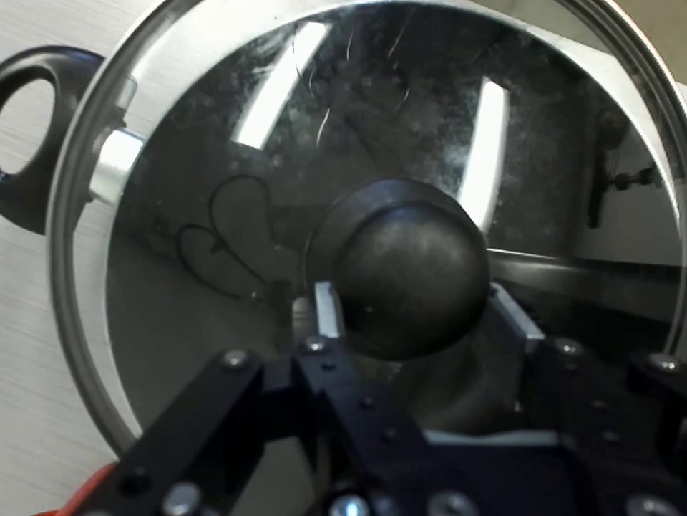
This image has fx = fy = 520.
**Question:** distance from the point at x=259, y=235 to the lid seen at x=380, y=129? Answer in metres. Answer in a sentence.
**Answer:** My estimate is 0.060m.

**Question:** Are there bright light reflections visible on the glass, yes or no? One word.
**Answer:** Yes

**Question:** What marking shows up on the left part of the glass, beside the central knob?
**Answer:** There's a thin, dark, curvy line that loops into a rough heart-like shape.

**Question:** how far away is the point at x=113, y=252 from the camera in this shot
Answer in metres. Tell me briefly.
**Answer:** Somewhere near 0.193m.

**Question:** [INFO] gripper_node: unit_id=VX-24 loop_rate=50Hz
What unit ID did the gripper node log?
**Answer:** The logged unit ID is VX-24.

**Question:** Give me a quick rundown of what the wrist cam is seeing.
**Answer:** A black gripper is positioned around the round black knob of a glass lid with a metal rim. The lid sits over cookware with a black loop handle at left, on a light grey surface. A bit of something red shows at the bottom left.

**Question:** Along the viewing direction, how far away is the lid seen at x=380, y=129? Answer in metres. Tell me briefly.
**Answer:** 0.196m or so.

